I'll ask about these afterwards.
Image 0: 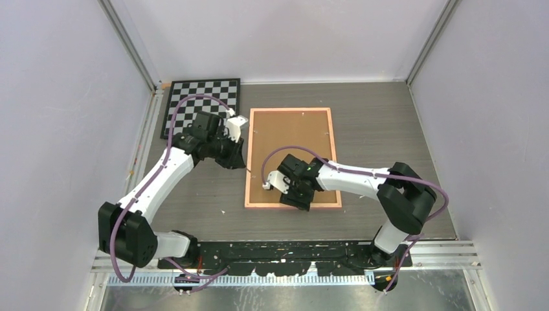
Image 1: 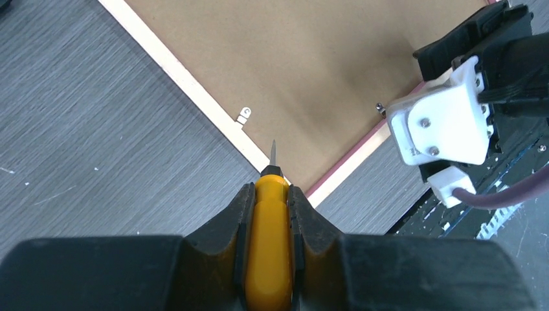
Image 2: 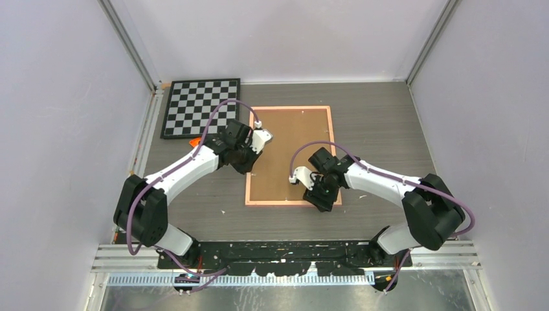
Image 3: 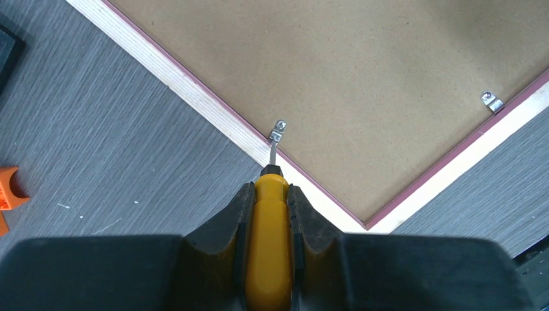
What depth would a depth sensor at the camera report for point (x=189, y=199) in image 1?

Close to 28.3 centimeters.

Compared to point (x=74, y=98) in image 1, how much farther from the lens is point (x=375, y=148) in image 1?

Estimated 7.5 centimeters.

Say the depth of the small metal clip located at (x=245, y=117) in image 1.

Roughly 27.4 centimeters.

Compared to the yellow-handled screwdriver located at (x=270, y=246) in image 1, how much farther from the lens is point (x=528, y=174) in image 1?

Looks like 30.1 centimeters.

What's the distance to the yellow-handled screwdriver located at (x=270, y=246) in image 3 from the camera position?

Maybe 9.2 centimeters.

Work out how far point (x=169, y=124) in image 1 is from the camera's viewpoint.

26.5 centimeters, roughly.

